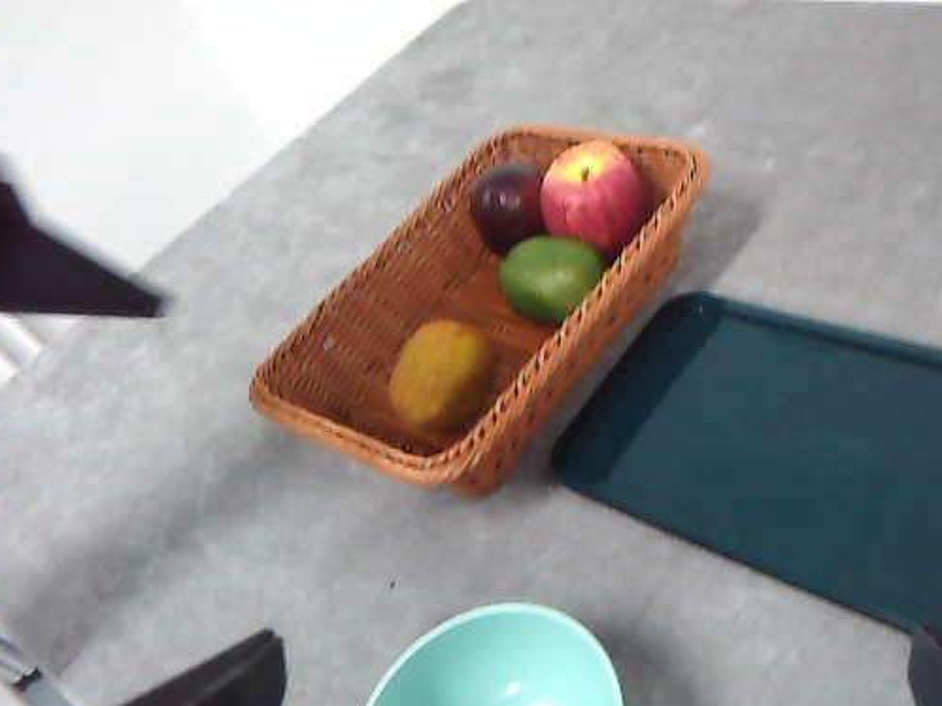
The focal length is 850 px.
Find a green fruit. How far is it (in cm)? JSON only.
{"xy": [550, 274], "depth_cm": 52.0}
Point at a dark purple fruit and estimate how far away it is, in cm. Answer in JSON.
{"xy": [508, 201], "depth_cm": 56.6}
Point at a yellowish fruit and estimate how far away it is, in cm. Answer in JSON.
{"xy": [442, 370], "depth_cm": 50.9}
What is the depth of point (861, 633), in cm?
39.0
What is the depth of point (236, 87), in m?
1.43
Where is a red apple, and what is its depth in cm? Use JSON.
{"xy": [597, 193], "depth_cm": 53.0}
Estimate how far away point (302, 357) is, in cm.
55.0
